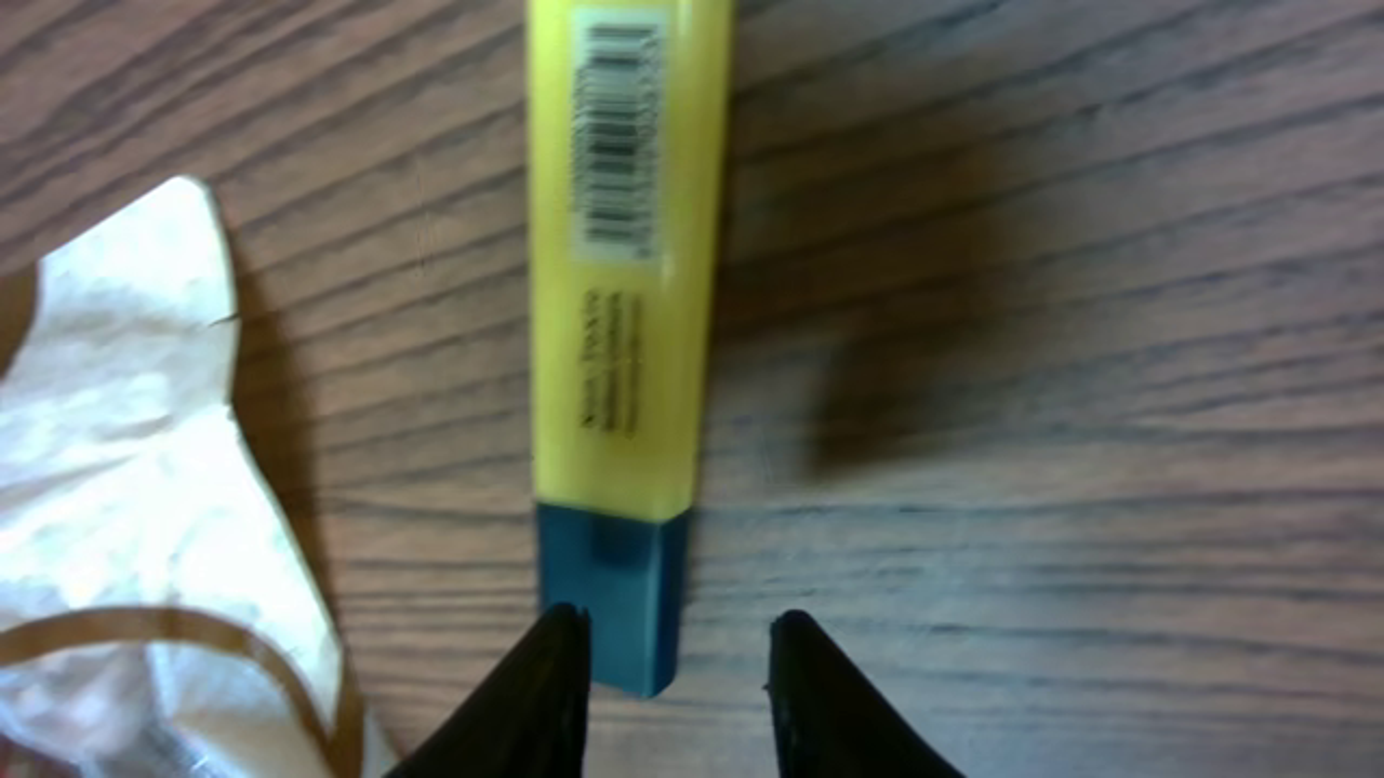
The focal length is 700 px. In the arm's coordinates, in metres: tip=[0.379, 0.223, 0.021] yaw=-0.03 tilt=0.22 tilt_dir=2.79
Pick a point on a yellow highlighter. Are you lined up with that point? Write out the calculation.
Yellow highlighter: pixel (628, 55)
Going straight down, the gripper lands at: (719, 534)
Gap right in the image ≈ -0.011 m
Gap up in the image ≈ 0.075 m
Image right, in the arm's axes = (cos(yaw), sin(yaw)) = (cos(-0.03), sin(-0.03)) = (1.000, -0.030)
Image up, in the arm's axes = (-sin(yaw), cos(yaw)) = (0.030, 1.000)
Move = gap right · image right + gap up · image up = -0.011 · (1.000, -0.030) + 0.075 · (0.030, 1.000) = (-0.009, 0.075) m
Target = tip + move = (0.379, 0.223) + (-0.009, 0.075) = (0.370, 0.298) m
Distance to move = √((-0.009)² + 0.075²) = 0.076 m
Lined up (within 0.02 m)? 0.076 ≥ 0.02, so no
